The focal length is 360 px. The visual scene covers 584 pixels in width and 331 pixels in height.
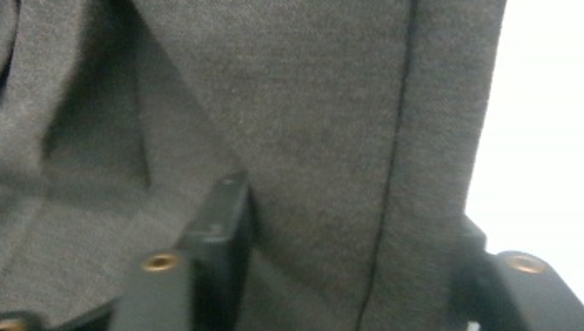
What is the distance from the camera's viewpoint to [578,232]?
0.425 feet

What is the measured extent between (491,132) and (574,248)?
49mm

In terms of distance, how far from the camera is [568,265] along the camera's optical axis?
0.381 ft

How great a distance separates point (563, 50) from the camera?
141 mm

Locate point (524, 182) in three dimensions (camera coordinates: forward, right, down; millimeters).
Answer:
(134, 86, 6)

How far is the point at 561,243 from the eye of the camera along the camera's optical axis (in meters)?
0.124

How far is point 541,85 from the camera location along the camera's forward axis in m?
0.140

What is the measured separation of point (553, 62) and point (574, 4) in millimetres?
25

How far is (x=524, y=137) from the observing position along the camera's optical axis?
0.451 feet

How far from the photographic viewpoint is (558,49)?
5.58 inches

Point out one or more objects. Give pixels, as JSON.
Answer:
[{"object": "fabric", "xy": [326, 168]}]

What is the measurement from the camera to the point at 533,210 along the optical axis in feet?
0.433

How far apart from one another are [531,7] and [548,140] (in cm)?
5.4

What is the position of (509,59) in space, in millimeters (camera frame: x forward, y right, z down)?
(144, 86, -42)
